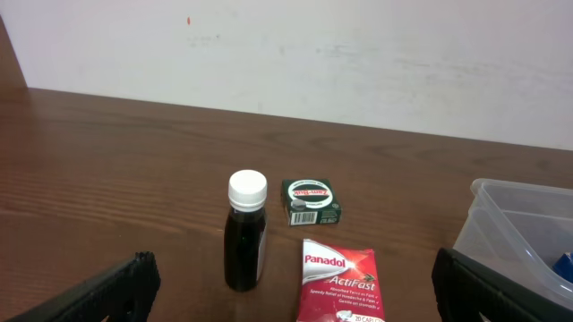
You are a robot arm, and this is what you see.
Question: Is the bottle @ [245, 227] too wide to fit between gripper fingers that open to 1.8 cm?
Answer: yes

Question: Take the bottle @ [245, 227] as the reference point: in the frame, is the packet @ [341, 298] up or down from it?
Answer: down

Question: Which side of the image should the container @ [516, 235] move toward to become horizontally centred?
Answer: left

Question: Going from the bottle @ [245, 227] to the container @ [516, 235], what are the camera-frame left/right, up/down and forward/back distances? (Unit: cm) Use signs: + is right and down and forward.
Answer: (21.3, 0.6, -0.2)

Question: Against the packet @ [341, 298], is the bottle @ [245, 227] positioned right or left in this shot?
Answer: left

